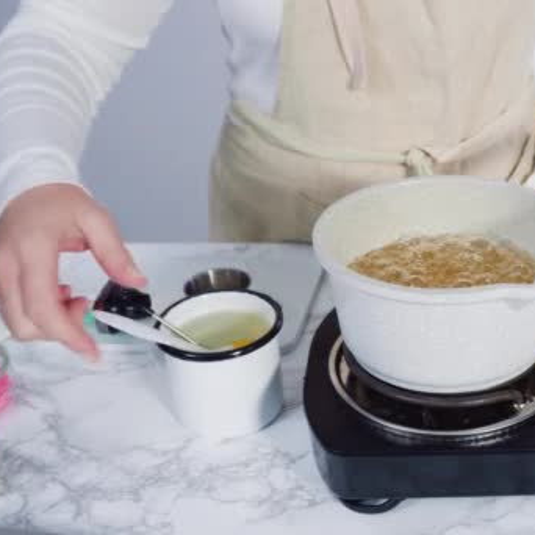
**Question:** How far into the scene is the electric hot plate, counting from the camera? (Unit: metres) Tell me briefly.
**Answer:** Depth: 0.833 m.

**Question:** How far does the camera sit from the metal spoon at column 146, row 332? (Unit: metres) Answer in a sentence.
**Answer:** The metal spoon at column 146, row 332 sits about 0.868 m away.

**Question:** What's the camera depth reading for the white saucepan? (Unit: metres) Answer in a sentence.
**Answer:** It's roughly 0.790 m from the lens.

